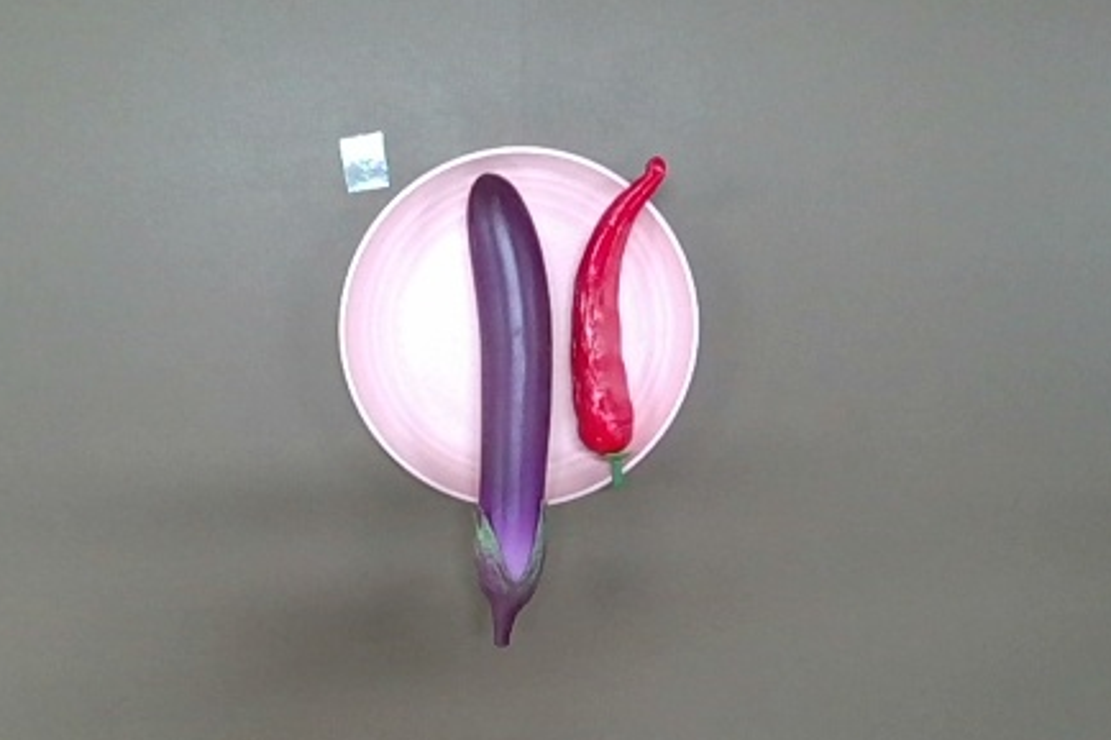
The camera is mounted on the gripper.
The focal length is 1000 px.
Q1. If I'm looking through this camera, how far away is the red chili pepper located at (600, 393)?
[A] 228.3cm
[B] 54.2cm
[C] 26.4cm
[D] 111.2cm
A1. B

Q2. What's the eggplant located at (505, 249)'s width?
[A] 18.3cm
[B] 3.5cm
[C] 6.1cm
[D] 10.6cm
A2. B

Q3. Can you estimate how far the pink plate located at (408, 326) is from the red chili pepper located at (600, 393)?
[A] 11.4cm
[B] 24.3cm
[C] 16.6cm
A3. A

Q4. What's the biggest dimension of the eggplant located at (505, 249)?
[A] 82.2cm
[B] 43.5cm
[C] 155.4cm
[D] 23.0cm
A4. D

